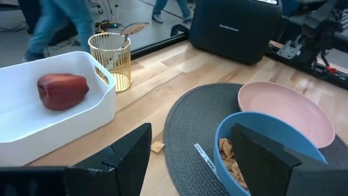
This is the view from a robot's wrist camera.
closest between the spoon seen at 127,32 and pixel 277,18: the spoon seen at 127,32
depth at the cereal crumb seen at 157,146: 11.7 in
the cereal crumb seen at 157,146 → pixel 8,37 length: 108.4 in
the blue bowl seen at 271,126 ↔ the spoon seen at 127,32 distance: 11.3 in
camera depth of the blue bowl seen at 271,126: 11.3 in
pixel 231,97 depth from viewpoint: 16.7 in
